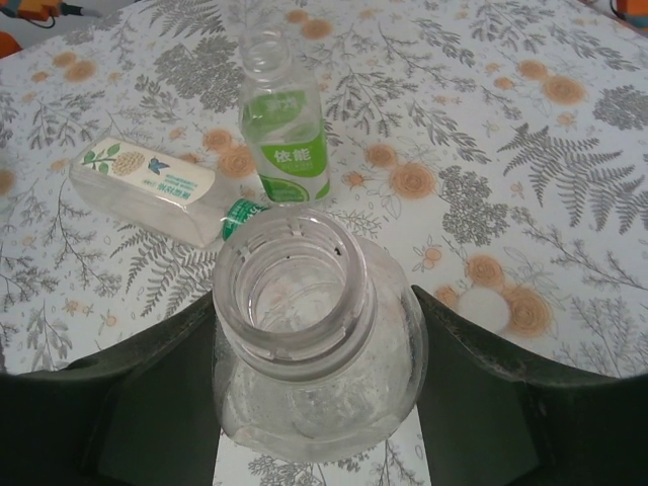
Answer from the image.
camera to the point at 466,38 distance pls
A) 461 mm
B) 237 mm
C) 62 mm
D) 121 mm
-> A)
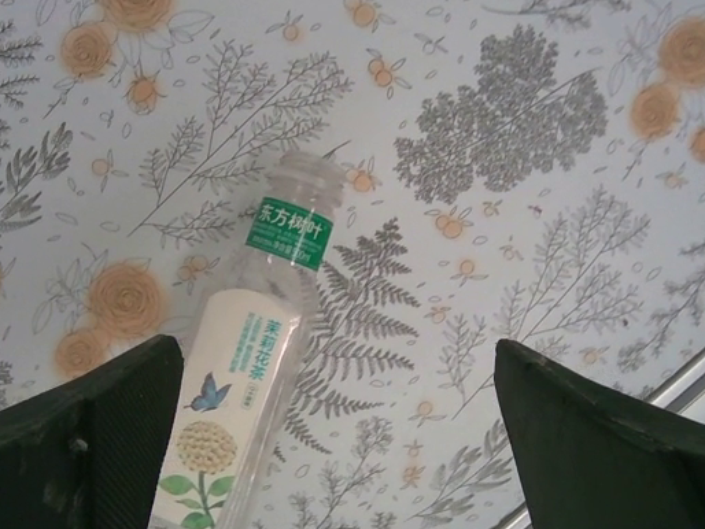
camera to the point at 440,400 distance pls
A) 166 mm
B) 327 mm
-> B)
